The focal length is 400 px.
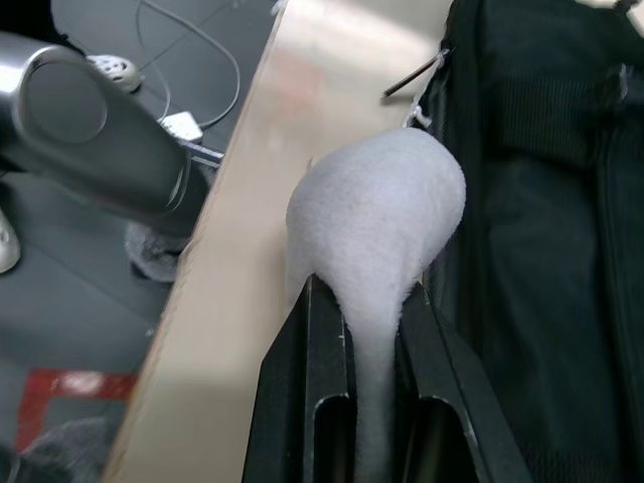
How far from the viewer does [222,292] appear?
0.380ft

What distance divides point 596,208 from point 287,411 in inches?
4.57

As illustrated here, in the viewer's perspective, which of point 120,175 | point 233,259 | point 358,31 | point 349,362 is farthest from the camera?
point 120,175

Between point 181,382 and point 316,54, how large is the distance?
13.9 centimetres

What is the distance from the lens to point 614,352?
0.321ft

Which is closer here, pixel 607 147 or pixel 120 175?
pixel 607 147

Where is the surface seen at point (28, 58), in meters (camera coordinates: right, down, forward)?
(-0.188, -0.116, 0.249)

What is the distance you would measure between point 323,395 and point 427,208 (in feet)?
0.148

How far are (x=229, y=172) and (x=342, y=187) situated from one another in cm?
6.5

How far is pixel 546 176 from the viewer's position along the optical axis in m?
0.130

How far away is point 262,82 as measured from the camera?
0.512 ft

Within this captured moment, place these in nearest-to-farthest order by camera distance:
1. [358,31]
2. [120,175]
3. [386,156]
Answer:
[386,156]
[358,31]
[120,175]

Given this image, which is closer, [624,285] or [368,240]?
[368,240]

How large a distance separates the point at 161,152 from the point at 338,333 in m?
0.349

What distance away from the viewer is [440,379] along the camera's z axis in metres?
0.061

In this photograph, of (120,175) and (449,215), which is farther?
(120,175)

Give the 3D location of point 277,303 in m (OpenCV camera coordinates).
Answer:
(-0.013, 0.019, 0.119)

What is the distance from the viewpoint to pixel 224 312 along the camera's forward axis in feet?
0.373

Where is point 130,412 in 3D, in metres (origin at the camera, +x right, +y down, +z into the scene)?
(-0.048, 0.044, 0.099)

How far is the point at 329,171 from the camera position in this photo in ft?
0.283

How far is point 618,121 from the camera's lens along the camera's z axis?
5.14 inches

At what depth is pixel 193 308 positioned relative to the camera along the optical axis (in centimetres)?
11.2

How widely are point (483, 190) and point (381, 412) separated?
9.3cm
